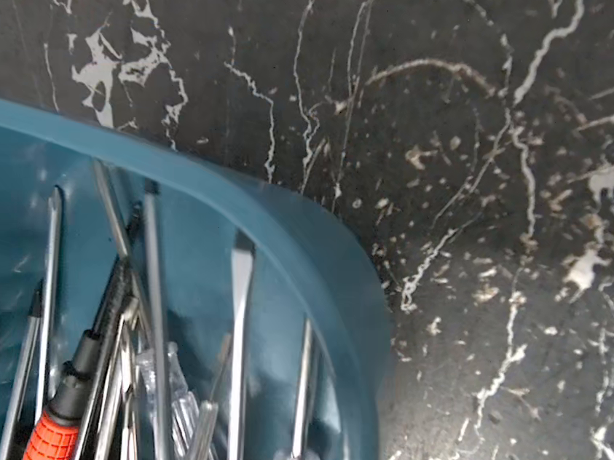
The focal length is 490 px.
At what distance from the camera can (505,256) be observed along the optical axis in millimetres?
141

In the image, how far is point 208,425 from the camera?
159mm

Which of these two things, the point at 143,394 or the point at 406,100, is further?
the point at 143,394

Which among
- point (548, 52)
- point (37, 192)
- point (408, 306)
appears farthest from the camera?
point (37, 192)

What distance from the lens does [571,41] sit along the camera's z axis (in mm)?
130

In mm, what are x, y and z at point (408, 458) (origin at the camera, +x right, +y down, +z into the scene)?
(33, 70, 158)

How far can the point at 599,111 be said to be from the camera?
13.0 centimetres

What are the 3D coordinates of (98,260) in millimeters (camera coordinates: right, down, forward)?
(-81, 12, 184)

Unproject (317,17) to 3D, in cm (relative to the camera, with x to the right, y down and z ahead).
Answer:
(0.3, -5.9, 15.0)

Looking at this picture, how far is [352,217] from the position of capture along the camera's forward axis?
154 millimetres

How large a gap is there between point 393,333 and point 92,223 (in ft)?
0.384

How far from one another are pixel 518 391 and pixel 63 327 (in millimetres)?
167

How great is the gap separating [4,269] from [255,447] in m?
0.112

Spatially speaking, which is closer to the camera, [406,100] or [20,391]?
[406,100]

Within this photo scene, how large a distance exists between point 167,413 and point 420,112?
0.119 metres

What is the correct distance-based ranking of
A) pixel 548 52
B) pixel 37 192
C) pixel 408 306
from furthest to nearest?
pixel 37 192 → pixel 408 306 → pixel 548 52

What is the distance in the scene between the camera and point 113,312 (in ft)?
0.540

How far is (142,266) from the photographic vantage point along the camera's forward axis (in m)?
0.168

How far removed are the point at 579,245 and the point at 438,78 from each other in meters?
0.056

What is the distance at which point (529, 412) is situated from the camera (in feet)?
0.472

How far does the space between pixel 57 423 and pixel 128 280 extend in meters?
0.053

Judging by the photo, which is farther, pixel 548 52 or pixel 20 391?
pixel 20 391

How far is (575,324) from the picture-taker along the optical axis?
137mm
